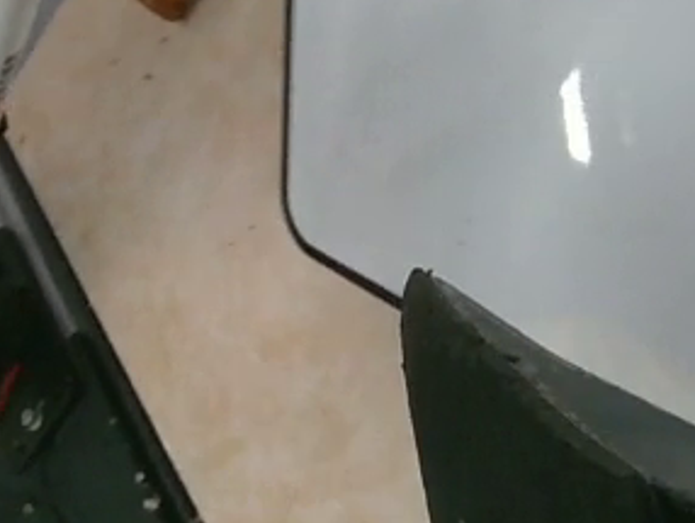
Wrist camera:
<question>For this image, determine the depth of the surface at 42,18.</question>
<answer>78.9 centimetres</answer>
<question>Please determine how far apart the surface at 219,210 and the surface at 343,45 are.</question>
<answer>17.2 centimetres</answer>
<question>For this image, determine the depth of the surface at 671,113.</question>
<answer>26.8 centimetres</answer>
